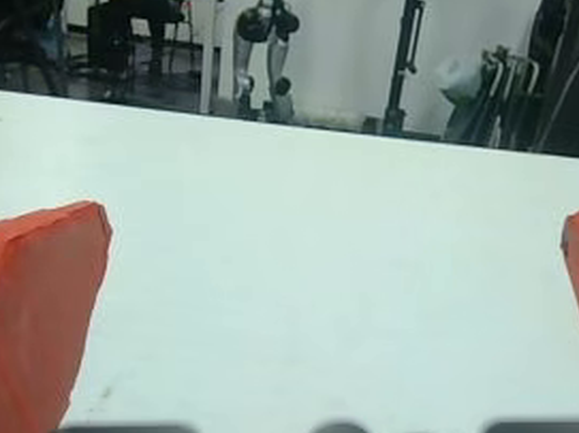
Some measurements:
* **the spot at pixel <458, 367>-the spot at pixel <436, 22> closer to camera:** The spot at pixel <458, 367>
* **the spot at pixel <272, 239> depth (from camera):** 0.43m
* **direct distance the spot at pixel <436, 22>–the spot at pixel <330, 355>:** 3.29m
